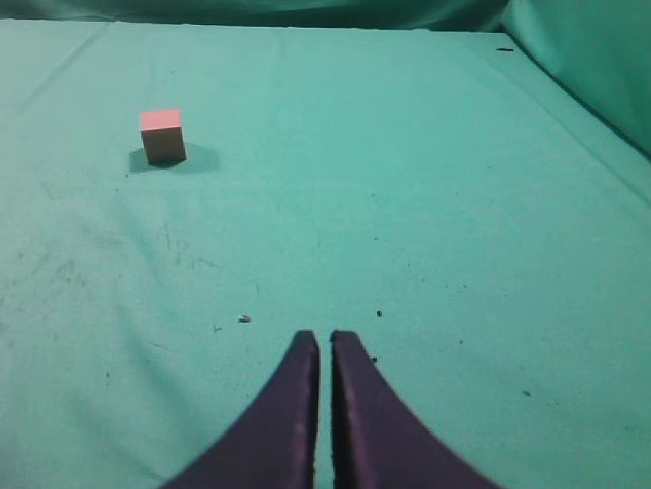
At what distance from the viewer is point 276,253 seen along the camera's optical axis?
0.337 metres

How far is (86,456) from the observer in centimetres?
23.4

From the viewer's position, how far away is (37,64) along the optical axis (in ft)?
1.861

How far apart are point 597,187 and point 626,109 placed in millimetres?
136

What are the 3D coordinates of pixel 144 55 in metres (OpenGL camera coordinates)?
(-0.214, 0.223, -0.593)

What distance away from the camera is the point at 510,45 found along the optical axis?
682mm

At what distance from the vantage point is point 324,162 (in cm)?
42.6

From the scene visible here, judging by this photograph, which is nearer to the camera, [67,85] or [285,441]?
[285,441]

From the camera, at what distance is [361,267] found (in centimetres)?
33.0

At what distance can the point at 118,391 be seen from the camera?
10.17 inches

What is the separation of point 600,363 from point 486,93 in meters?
0.361

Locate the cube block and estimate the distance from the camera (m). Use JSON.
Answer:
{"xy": [161, 136], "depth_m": 0.399}

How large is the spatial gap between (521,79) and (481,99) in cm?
8.9

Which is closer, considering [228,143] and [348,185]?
[348,185]

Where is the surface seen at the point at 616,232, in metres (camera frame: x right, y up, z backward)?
(0.215, 0.009, -0.375)

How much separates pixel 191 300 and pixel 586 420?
0.729ft

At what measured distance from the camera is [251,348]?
279mm

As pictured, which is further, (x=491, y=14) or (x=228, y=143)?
(x=491, y=14)
